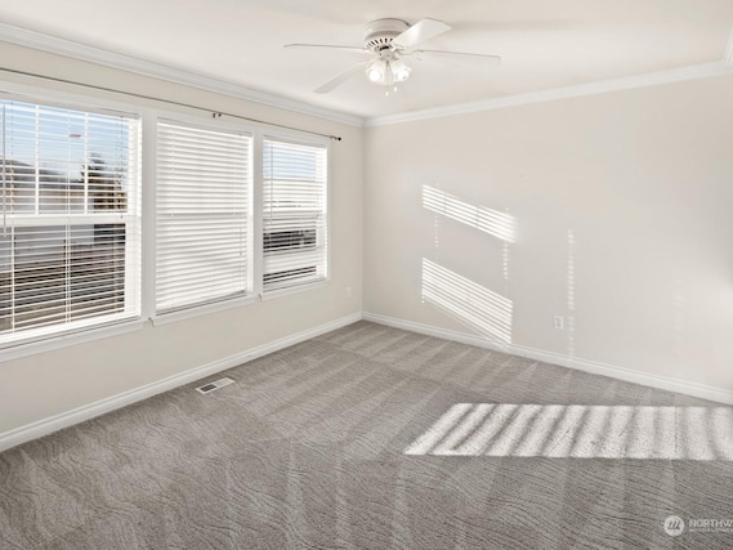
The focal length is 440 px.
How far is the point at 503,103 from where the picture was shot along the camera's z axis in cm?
428

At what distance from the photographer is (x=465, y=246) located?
185 inches

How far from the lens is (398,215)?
17.2 ft

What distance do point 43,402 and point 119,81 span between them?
7.33ft

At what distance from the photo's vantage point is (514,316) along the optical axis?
14.5ft

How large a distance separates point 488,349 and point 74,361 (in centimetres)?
364

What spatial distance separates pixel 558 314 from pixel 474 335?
2.92ft

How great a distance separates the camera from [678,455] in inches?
105

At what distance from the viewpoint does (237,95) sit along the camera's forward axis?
3872 millimetres

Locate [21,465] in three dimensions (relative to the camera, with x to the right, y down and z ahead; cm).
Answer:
(-197, 108, 246)

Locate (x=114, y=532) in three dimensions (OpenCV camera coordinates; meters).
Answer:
(-1.14, 1.17, 1.97)

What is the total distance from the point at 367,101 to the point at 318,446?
3.27 metres

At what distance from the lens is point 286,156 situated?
4.48 m

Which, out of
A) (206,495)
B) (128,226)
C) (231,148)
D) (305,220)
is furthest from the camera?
(305,220)

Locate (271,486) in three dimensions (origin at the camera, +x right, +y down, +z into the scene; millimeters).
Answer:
(-506, 1117, 2327)

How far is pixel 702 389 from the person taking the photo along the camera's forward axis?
350 centimetres

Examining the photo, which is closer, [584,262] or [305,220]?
[584,262]

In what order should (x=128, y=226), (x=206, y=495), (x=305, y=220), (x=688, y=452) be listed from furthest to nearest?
(x=305, y=220), (x=128, y=226), (x=688, y=452), (x=206, y=495)

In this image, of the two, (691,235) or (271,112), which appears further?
(271,112)

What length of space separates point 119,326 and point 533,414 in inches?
121

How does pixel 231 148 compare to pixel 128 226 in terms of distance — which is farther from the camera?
pixel 231 148

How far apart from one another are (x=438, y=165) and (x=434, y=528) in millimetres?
3676

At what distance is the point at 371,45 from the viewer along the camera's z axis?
2.67 metres
